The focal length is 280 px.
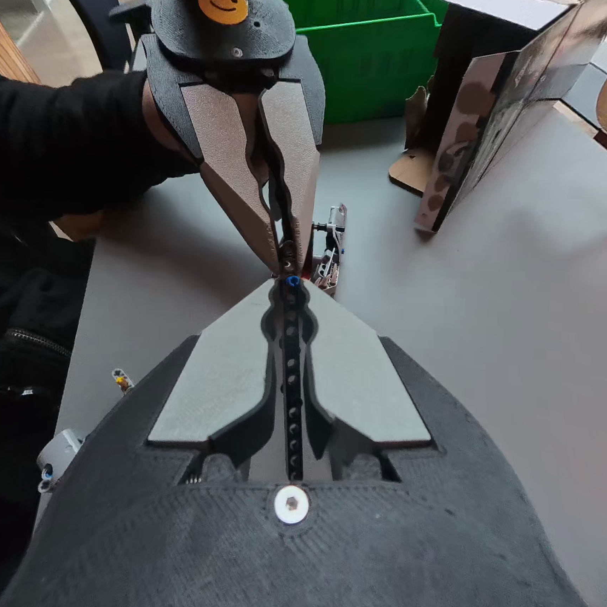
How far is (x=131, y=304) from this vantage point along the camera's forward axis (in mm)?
257

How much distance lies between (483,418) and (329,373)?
0.587 ft

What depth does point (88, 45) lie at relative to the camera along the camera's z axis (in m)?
2.437

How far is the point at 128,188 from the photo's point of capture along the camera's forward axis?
29.1 cm

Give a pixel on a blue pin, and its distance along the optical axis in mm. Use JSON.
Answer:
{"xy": [292, 281], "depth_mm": 137}

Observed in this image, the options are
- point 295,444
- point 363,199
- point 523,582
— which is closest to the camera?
point 523,582

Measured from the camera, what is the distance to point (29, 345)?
225mm

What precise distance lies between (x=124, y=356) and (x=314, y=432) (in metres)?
0.218

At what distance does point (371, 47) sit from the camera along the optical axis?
31.8 cm

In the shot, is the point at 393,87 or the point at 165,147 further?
the point at 393,87

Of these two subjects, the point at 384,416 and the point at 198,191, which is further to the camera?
the point at 198,191

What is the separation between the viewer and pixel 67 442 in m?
0.159

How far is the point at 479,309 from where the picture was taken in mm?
247

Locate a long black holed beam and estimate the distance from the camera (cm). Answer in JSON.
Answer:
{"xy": [292, 373], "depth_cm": 13.0}

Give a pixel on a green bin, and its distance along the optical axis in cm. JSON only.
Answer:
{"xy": [366, 42], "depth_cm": 31.4}

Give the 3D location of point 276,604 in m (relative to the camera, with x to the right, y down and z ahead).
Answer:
(-0.004, 0.042, 0.038)

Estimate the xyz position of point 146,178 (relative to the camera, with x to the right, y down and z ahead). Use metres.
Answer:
(-0.158, -0.125, 0.280)

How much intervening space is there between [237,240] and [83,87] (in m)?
0.180

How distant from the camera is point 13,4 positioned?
9.071ft

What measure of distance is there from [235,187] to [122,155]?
7.55 inches

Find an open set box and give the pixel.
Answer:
[502,116]
